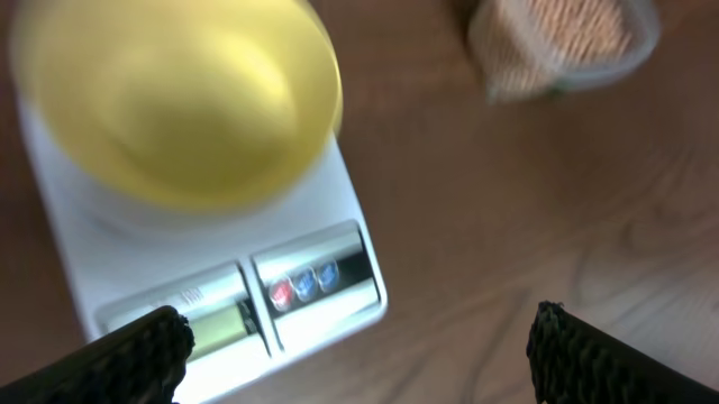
the spot at pixel (252, 46)-the spot at pixel (80, 27) closer to camera: spot at pixel (80, 27)
the spot at pixel (403, 338)-the spot at pixel (72, 92) closer to camera: spot at pixel (72, 92)
the spot at pixel (329, 216)-the spot at pixel (435, 304) closer to camera: spot at pixel (329, 216)
camera-to-spot at pixel (434, 361) distance (centimetres): 25.2
